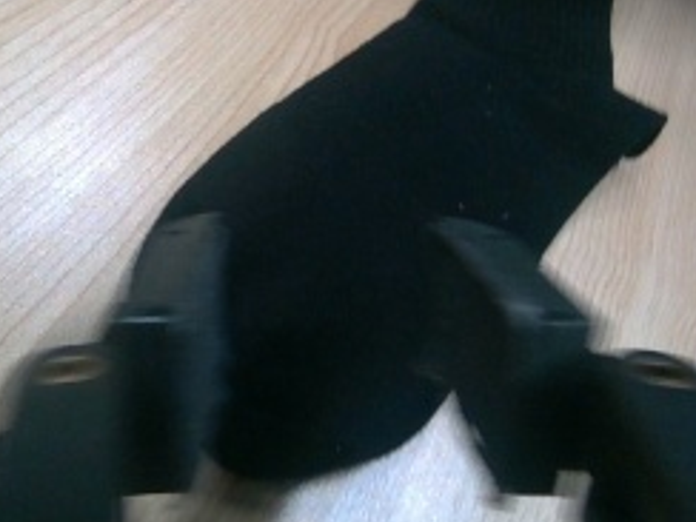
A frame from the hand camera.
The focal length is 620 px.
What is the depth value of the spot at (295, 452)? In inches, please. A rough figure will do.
Roughly 5 in from the viewpoint.
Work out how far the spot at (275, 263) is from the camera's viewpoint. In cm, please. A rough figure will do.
I'd estimate 14 cm.
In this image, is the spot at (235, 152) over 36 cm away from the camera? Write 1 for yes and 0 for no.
0
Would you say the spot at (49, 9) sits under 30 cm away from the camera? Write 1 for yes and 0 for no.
1
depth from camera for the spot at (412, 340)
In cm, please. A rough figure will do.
It's about 14 cm away.
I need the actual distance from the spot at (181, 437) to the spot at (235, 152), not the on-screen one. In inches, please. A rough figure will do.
It comes to 4 in.
